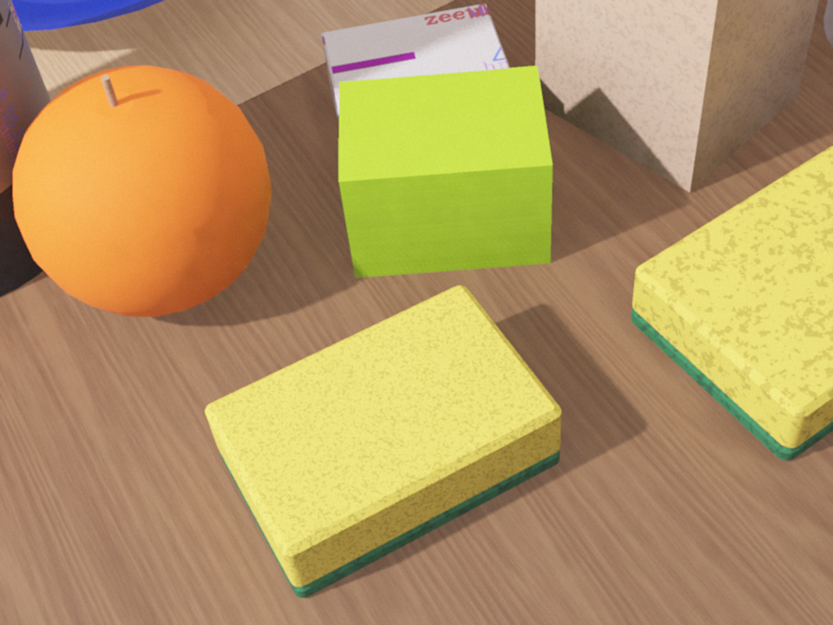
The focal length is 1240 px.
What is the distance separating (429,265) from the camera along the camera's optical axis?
411mm

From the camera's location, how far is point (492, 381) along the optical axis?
35.0 cm

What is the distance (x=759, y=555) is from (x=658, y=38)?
0.163m

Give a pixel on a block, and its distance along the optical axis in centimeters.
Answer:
[445,172], 37.8 centimeters

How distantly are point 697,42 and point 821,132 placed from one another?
0.285 feet

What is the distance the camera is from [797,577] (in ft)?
1.104

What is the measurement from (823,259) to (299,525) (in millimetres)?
176

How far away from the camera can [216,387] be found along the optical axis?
390 millimetres

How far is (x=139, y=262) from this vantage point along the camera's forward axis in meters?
0.363

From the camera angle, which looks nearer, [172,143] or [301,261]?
[172,143]

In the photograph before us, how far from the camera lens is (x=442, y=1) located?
0.503 metres

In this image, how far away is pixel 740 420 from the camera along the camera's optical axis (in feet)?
1.202

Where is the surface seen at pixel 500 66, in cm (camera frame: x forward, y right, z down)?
(43.8, 3.0, -8.7)

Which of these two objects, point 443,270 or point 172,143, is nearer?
point 172,143

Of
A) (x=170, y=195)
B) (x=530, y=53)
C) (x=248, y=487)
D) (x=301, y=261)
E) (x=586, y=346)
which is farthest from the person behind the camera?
(x=530, y=53)

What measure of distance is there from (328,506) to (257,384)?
0.046 metres

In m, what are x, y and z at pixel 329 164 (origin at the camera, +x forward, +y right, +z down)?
(0.449, -0.032, -0.054)

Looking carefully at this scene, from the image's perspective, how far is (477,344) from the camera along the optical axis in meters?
0.359
